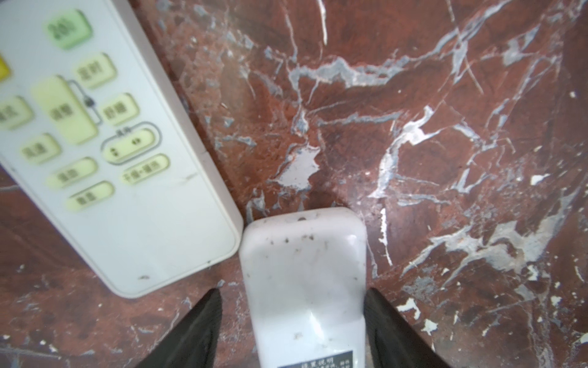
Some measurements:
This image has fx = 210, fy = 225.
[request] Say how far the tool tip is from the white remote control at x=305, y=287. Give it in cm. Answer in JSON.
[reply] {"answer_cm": 1.5}
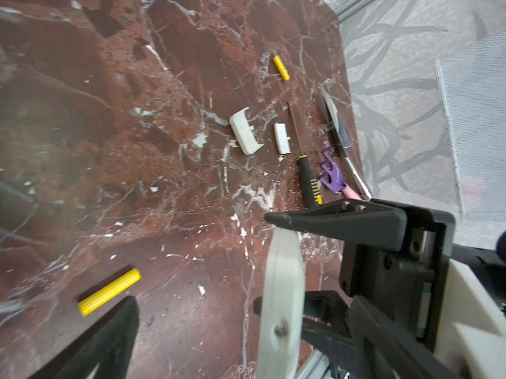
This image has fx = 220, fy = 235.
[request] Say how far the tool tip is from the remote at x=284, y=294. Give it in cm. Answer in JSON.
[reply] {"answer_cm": 2.3}
